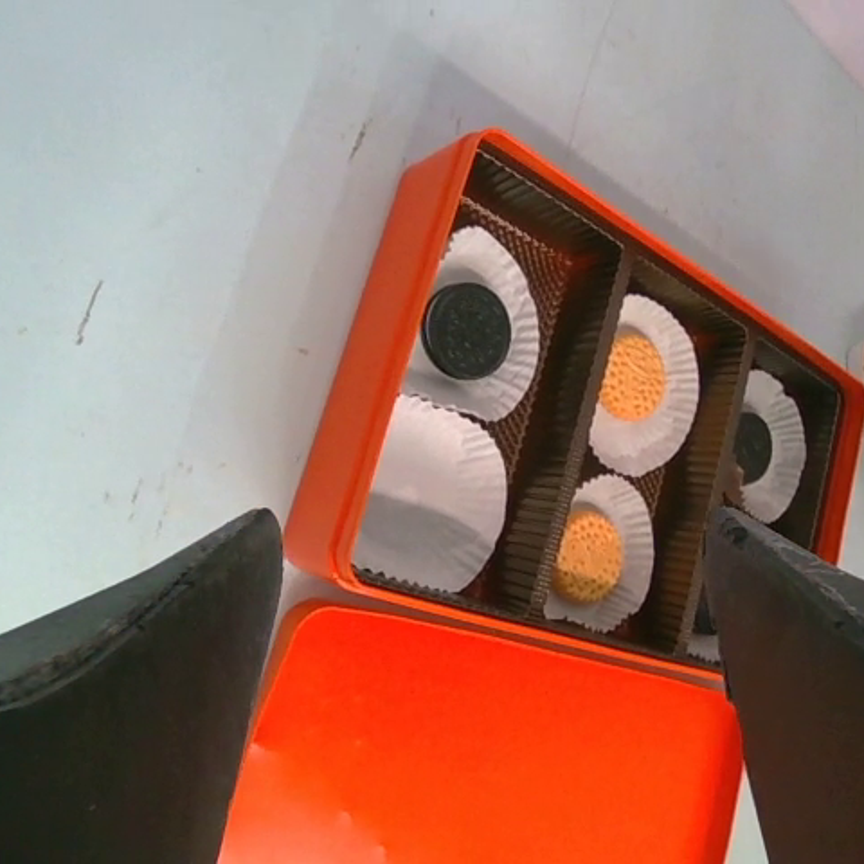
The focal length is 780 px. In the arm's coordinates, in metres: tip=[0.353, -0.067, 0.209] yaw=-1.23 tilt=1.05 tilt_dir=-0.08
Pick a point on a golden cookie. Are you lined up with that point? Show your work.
Golden cookie: at (587, 575)
Where the gripper would land, going straight down: (209, 492)
Offset right in the picture ≈ 0.191 m
Offset up in the picture ≈ -0.049 m
Picture right, in the arm's axes = (cos(yaw), sin(yaw)) = (cos(-1.23), sin(-1.23)) = (0.334, -0.942)
Picture up, in the arm's axes = (-sin(yaw), cos(yaw)) = (0.942, 0.334)
Move = offset right × picture right + offset up × picture up = 0.191 × (0.334, -0.942) + (-0.049) × (0.942, 0.334) = (0.018, -0.196) m
Target = tip + move = (0.353, -0.067) + (0.018, -0.196) = (0.371, -0.263) m
Length of the move = √(0.018² + (-0.196)²) = 0.197 m
Lined up (within 0.02 m)? 0.197 ≥ 0.02, so no
